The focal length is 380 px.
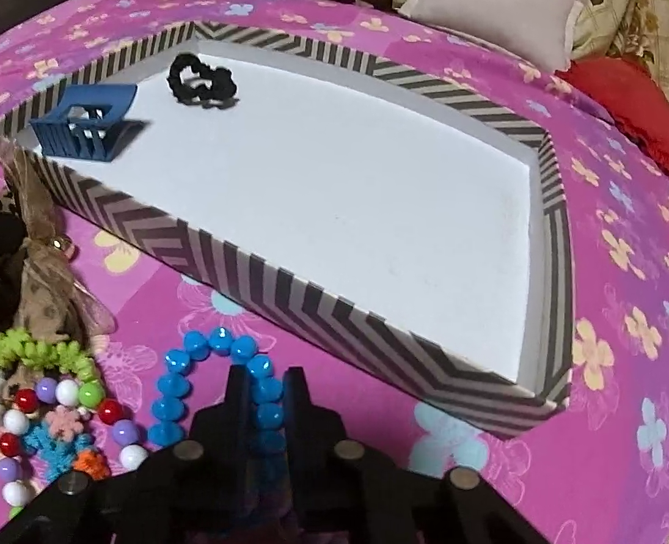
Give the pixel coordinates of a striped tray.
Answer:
[338, 285]

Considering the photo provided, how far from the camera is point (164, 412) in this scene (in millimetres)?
110

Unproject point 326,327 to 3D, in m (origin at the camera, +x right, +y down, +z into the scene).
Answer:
(-0.003, 0.019, 0.127)

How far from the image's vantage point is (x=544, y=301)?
0.520 ft

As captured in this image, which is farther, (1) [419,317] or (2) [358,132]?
(2) [358,132]

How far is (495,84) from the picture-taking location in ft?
1.288

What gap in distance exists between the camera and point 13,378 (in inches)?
3.81

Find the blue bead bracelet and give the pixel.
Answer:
(179, 389)

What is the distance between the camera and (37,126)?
168 millimetres

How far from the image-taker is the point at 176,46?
11.00 inches

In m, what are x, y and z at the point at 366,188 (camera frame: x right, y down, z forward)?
(0.019, -0.047, 0.208)

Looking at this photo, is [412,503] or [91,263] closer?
[412,503]

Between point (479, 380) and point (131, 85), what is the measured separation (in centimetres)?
24.8

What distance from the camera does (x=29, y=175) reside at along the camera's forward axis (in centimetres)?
13.3

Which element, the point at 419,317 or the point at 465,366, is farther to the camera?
the point at 419,317

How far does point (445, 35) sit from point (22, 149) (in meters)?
0.595

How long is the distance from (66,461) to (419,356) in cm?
12.0

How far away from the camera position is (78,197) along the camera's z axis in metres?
0.144

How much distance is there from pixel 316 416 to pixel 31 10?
60.74 inches
